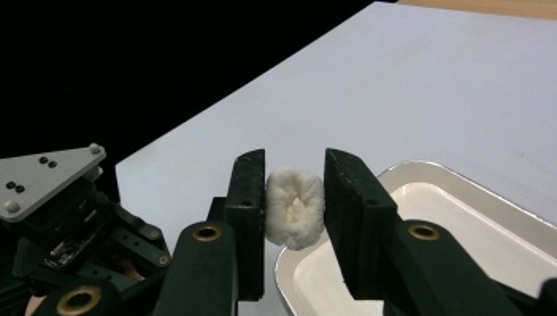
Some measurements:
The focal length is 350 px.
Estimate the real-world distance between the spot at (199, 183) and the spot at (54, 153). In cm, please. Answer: 21
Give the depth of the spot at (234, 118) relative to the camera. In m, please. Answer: 0.49
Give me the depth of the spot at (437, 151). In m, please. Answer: 0.30
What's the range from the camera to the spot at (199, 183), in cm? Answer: 40
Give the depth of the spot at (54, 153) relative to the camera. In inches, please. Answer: 8
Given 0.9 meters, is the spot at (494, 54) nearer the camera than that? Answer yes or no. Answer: yes
